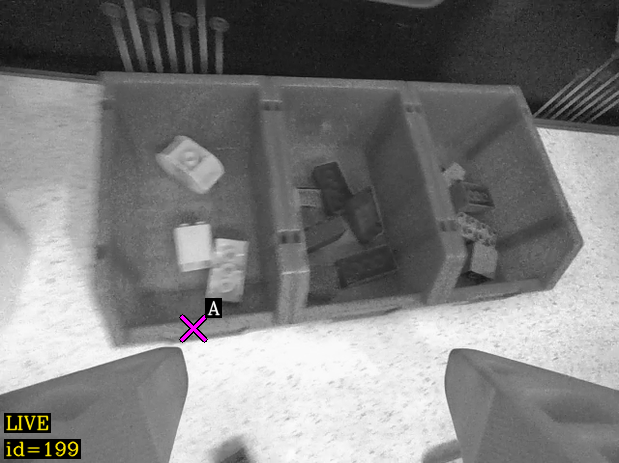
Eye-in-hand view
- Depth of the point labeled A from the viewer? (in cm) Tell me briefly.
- That's 33.2 cm.
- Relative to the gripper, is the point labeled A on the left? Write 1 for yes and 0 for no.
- 1
